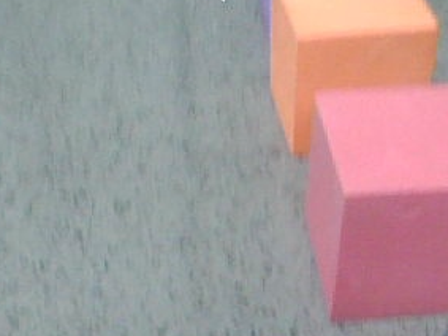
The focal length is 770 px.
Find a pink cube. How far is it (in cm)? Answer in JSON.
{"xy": [415, 183], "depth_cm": 24.9}
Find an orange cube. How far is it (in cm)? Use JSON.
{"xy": [356, 26], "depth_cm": 32.6}
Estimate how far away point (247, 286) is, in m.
0.300
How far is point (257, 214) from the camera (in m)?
0.331
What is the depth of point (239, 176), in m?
0.350
